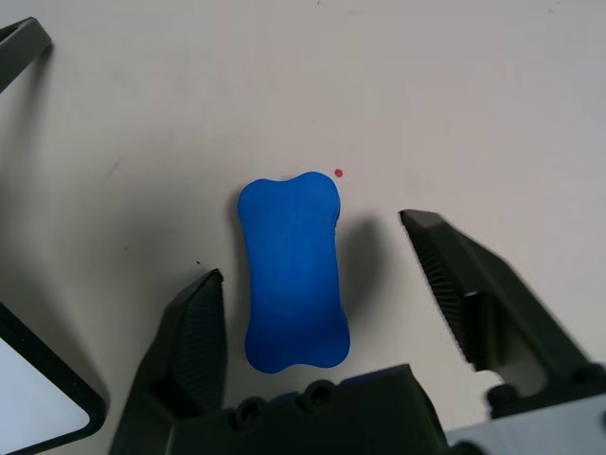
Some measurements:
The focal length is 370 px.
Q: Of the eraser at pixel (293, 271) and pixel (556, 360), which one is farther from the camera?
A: The eraser at pixel (293, 271).
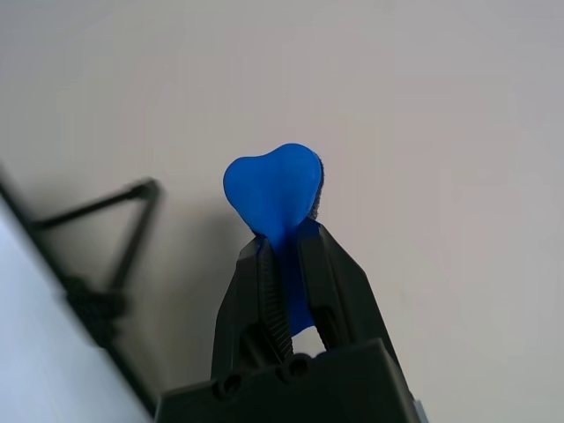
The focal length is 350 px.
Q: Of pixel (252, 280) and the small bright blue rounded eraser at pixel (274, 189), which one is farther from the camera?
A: The small bright blue rounded eraser at pixel (274, 189).
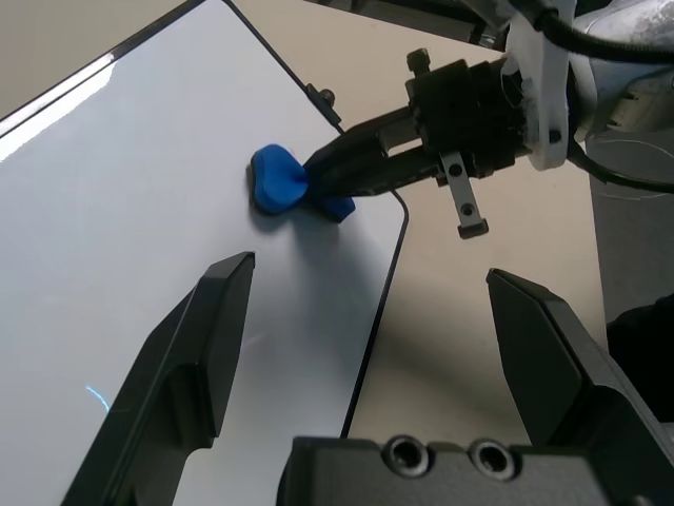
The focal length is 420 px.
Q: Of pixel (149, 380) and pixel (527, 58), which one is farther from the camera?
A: Pixel (527, 58).
